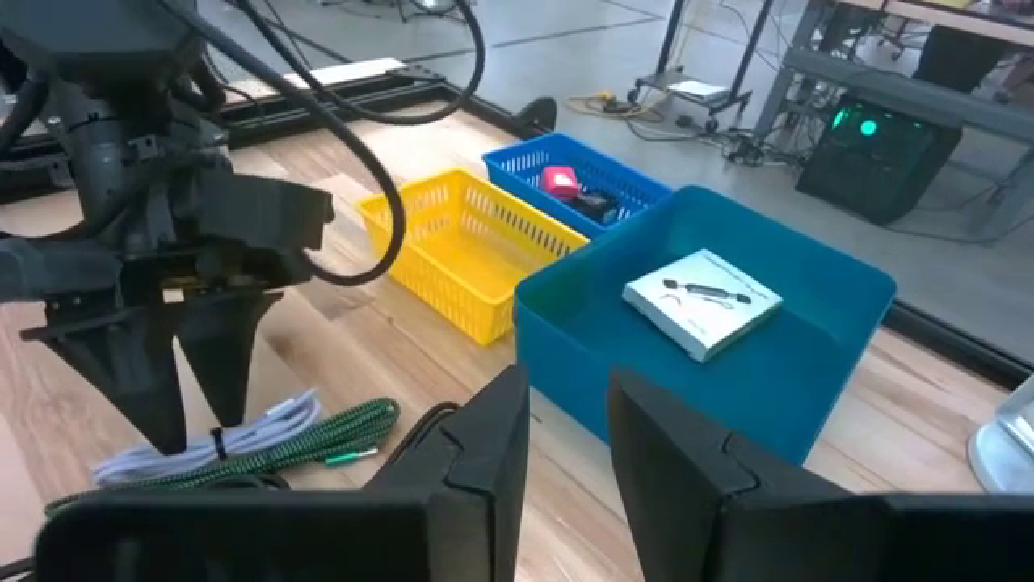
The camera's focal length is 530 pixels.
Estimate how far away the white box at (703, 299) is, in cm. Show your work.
Physical size: about 8.4 cm
Edges: (665, 266), (742, 332)
Apparent size = sqrt((742 - 665)^2 + (332 - 266)^2) = 101 px
Distance from the camera = focal length * physical size / apparent size = 530 * 8.4 / 101 = 44.1 cm
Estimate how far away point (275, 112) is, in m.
0.612
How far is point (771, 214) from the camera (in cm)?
246.6
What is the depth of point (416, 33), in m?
3.917
